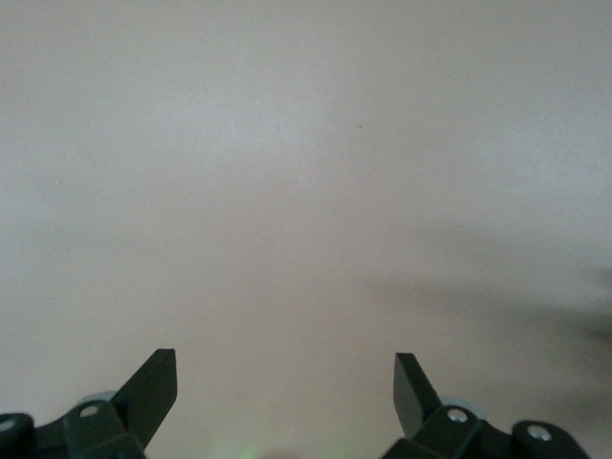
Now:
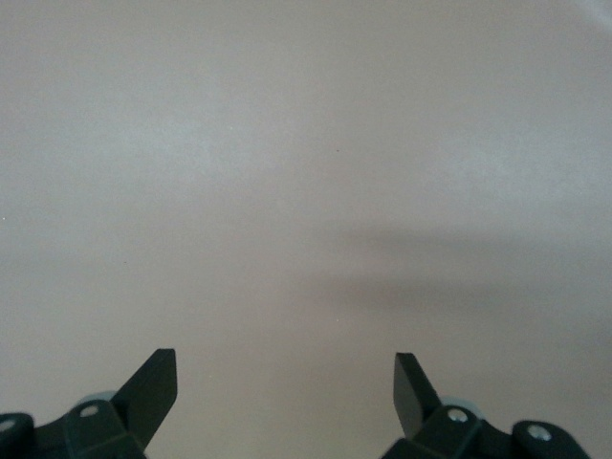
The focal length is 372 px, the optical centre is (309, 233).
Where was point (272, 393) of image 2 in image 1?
[285, 361]
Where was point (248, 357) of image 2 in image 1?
[264, 325]
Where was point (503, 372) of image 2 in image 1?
[523, 365]
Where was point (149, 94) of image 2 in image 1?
[182, 68]
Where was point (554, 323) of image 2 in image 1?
[584, 319]
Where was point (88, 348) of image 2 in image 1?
[122, 304]
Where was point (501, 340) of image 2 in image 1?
[523, 332]
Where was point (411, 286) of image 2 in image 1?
[429, 268]
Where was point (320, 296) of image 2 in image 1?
[336, 272]
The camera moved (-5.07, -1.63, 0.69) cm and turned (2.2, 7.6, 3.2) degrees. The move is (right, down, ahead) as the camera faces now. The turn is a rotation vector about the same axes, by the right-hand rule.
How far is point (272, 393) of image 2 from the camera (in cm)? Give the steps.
Match in image 1: (285, 361)
Lens distortion: small
Without the rotation = (285, 361) rotated by (-2.2, -7.6, -3.2) degrees = (242, 382)
Shift in x = 242 - 272 = -30 px
Pixels from centre = 242 - 309 = -67 px
Depth = (focal length * move right - pixels from centre * move ahead) / shift = (372 * (-5.07) - (-67) * 0.69) / (-30) = (-1886.04 - (-46.23)) / (-30) = -1839.81 / (-30) = 61.3 cm
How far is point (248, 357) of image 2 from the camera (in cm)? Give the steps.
Match in image 1: (264, 325)
Lens distortion: small
Without the rotation = (264, 325) rotated by (-2.2, -7.6, -3.2) degrees = (218, 347)
Shift in x = 218 - 248 = -30 px
Pixels from centre = 218 - 309 = -91 px
Depth = (focal length * move right - pixels from centre * move ahead) / shift = (372 * (-5.07) - (-91) * 0.69) / (-30) = (-1886.04 - (-62.79)) / (-30) = -1823.25 / (-30) = 60.8 cm
